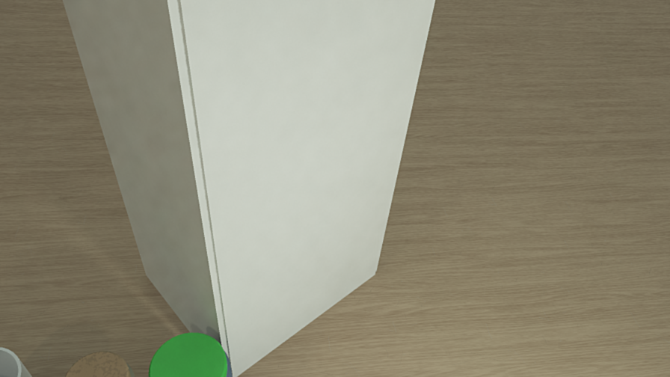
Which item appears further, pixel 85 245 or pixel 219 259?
pixel 85 245

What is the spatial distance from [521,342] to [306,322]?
308 millimetres

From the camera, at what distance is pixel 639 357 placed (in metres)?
0.755

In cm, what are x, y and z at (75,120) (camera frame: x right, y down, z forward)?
(-50.2, -13.2, 102.8)

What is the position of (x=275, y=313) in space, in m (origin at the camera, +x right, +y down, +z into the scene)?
(-0.074, 0.155, 0.662)

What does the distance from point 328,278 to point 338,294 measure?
6.5 centimetres

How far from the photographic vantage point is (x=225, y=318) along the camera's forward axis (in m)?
0.584

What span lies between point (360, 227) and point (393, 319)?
16.8cm

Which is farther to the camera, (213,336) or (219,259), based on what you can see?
(213,336)

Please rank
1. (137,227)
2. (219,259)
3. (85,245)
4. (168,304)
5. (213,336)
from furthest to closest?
(85,245), (168,304), (137,227), (213,336), (219,259)

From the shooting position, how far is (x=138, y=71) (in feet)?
1.368

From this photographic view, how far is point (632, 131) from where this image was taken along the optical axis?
1136 millimetres

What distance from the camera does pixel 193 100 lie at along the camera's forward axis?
1.241 ft

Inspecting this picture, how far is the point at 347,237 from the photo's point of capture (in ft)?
2.225

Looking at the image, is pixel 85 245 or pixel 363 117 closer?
pixel 363 117

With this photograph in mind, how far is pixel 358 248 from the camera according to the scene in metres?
0.723

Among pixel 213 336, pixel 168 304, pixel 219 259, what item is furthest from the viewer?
pixel 168 304

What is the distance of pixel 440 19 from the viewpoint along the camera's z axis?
142.8 centimetres

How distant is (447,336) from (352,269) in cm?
16.6

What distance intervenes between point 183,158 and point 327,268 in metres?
0.313

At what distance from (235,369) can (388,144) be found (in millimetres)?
344

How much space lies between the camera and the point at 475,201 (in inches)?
37.47

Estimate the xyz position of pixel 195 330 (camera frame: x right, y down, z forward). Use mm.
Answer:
(-183, 186, 697)
